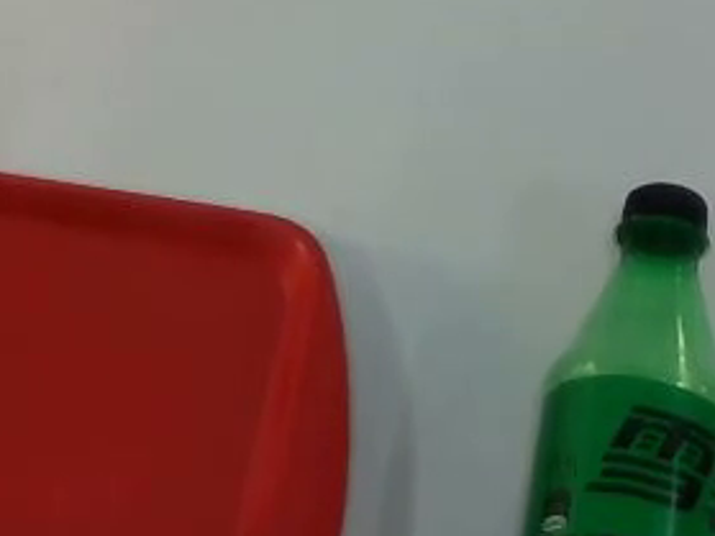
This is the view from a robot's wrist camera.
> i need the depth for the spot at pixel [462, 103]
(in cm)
59.8 centimetres
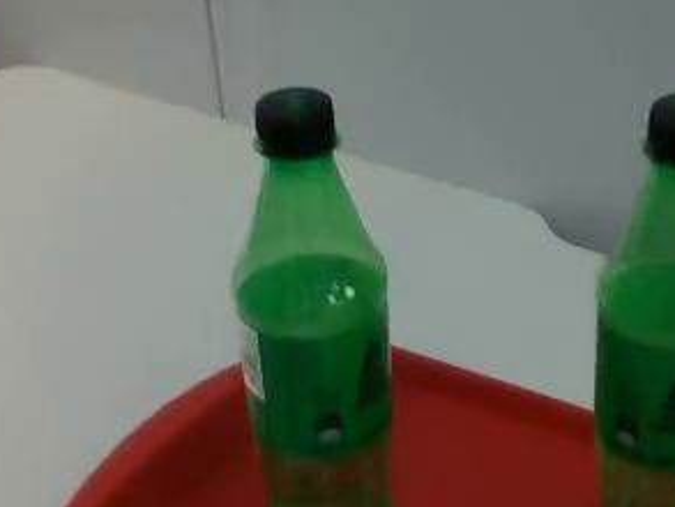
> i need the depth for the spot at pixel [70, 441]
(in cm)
73.8 centimetres
